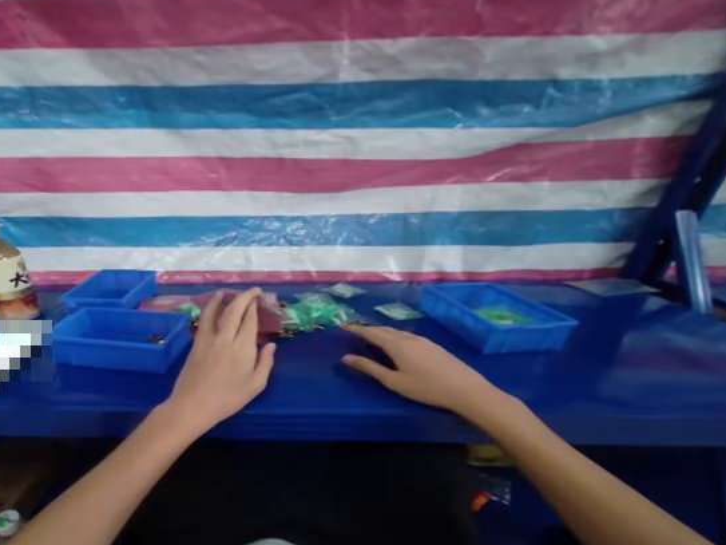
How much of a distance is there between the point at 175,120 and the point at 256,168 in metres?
0.156

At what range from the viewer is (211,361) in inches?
13.36

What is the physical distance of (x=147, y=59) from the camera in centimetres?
55.8

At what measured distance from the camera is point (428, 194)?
2.602 ft

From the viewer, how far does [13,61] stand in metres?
0.507

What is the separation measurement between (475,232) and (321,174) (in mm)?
287

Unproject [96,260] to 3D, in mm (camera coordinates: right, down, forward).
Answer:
(-461, -34, 648)

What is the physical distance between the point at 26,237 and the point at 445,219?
726mm

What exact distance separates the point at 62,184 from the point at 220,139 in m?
0.278

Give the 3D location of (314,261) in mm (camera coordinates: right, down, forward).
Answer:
(-87, -25, 757)

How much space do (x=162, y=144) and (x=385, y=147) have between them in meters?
0.348

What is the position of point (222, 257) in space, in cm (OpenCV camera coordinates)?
(-24.8, -3.9, 72.9)

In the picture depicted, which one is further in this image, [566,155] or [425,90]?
[566,155]

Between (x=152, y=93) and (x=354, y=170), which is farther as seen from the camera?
(x=354, y=170)

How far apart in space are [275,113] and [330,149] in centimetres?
11.0

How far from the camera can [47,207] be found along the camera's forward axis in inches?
23.77

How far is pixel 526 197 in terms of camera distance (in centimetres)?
78.7

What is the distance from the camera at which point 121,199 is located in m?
0.647

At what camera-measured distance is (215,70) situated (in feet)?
1.915

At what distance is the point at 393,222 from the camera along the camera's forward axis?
79.4 centimetres

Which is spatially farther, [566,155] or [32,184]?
[566,155]
